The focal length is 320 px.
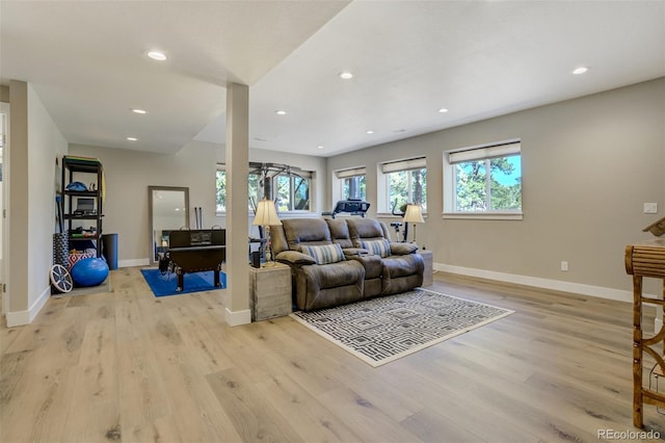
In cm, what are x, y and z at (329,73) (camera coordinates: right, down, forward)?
(-3, -157, 336)

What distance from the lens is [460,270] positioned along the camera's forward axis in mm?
5445

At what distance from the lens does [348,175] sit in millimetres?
8039

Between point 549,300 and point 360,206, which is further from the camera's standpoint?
point 360,206

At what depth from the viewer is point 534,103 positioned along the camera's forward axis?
4328 mm

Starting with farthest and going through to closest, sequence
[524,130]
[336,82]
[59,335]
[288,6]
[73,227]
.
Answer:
[73,227], [524,130], [336,82], [59,335], [288,6]

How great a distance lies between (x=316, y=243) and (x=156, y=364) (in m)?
2.21

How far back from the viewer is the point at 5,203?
121 inches

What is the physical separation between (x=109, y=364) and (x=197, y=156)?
5.40 meters

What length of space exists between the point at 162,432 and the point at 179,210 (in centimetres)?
583

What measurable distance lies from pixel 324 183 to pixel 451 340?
6376 mm

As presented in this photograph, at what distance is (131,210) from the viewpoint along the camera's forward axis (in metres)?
6.29

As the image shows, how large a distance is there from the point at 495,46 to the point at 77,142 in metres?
6.73

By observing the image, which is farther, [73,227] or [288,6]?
[73,227]

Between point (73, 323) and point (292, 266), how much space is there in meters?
2.16

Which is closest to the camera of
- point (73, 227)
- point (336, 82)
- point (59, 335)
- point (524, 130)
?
point (59, 335)

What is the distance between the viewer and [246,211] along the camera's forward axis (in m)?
3.14

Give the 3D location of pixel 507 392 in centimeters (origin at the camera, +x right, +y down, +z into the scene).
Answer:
(104, 102, 188)

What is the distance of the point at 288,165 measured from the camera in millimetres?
7691

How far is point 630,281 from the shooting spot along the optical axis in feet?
12.4

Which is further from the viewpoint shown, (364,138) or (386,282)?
(364,138)

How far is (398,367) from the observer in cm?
219

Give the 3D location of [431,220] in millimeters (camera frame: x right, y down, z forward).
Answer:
(1854, -10, 5918)
